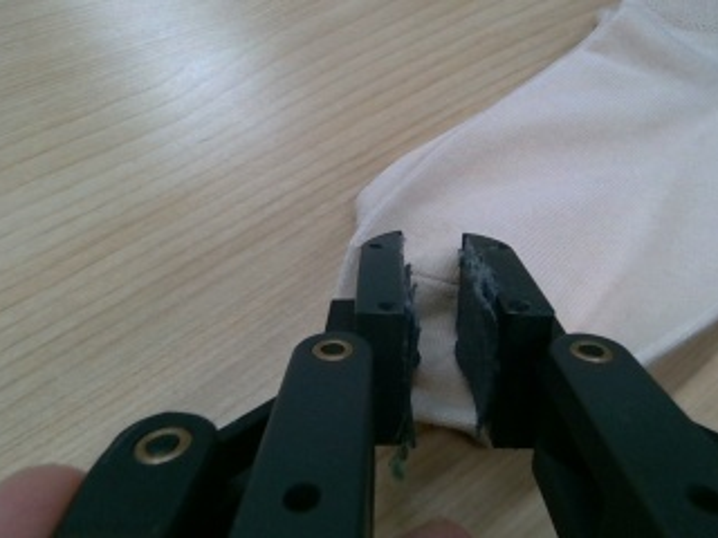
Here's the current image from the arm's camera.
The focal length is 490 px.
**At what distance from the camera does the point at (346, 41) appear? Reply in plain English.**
From the lens, the point at (346, 41) is about 6.7 inches away.

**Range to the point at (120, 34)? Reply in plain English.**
The picture puts the point at (120, 34) at a depth of 6.9 inches.

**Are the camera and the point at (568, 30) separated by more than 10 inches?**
no

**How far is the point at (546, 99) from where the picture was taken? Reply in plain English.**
The distance from the camera to the point at (546, 99) comes out to 5.3 inches.

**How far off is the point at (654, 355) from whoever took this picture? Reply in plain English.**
The point at (654, 355) sits 3.6 inches from the camera.

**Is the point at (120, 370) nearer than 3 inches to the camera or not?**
no

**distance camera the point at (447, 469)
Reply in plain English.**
The camera sees the point at (447, 469) at a depth of 3.8 inches.

